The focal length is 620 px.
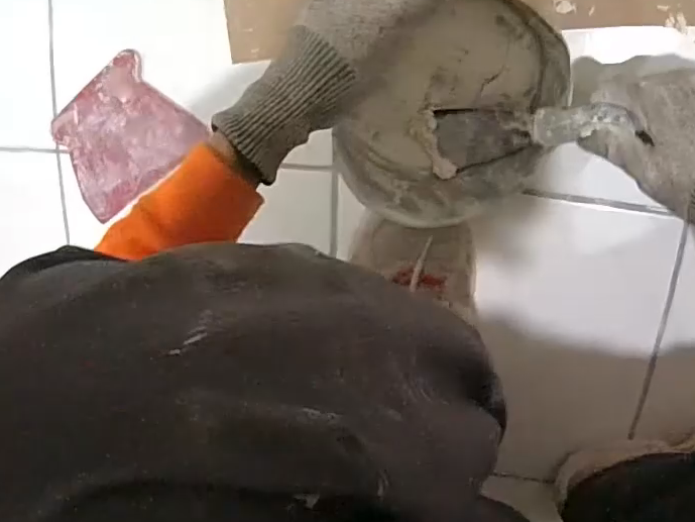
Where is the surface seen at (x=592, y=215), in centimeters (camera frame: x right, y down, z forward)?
(20.0, -3.8, 48.0)

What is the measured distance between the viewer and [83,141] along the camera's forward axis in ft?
1.882

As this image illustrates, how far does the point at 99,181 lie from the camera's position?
58.5 centimetres

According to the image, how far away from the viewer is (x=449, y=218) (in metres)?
0.455

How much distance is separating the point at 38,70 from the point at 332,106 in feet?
1.290

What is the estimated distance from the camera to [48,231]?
63.0cm

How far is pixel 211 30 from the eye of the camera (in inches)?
19.41

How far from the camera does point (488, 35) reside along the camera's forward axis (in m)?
0.416

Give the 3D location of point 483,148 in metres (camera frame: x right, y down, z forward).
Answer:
(0.102, -0.085, 0.456)

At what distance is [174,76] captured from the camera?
1.701ft

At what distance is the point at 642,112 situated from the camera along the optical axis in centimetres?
34.2

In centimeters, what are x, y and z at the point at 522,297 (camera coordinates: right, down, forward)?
(14.9, 3.1, 51.7)

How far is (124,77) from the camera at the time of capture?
1.754 ft

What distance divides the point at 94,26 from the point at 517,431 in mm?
561
